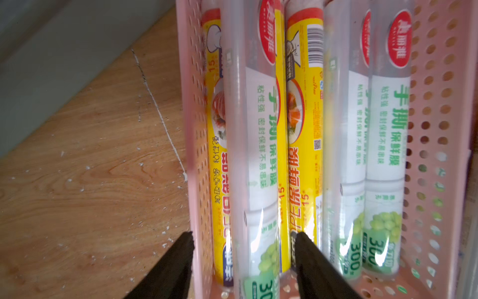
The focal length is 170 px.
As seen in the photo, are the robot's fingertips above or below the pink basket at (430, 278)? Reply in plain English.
In the photo, the robot's fingertips are above the pink basket at (430, 278).
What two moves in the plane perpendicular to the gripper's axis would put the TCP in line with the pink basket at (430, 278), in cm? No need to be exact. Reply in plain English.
Go 21 centimeters to the right and 12 centimeters down.
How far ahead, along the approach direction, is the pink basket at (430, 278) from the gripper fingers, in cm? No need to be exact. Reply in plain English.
4 centimeters ahead.
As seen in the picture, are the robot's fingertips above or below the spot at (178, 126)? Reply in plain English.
In the picture, the robot's fingertips are below the spot at (178, 126).
